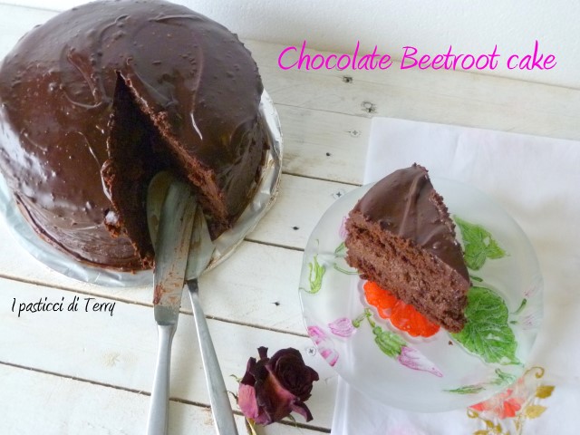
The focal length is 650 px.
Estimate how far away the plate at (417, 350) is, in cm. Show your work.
Opposite edges: (299, 294), (542, 294)
Actual size: about 20.9 cm
Size in pixels = 542 - 299 = 243 px
Depth = focal length * actual size / size in pixels = 650 * 20.9 / 243 = 55.9 cm
